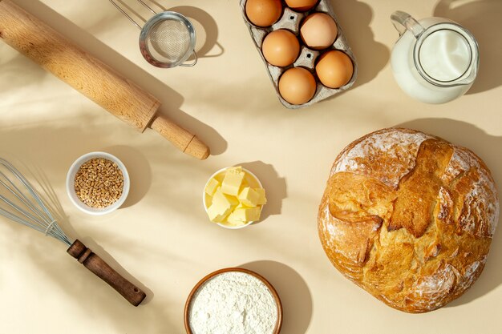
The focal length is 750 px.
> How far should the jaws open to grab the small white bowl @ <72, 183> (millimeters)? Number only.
77
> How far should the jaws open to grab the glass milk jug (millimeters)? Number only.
97
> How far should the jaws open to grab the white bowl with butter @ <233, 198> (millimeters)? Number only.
75
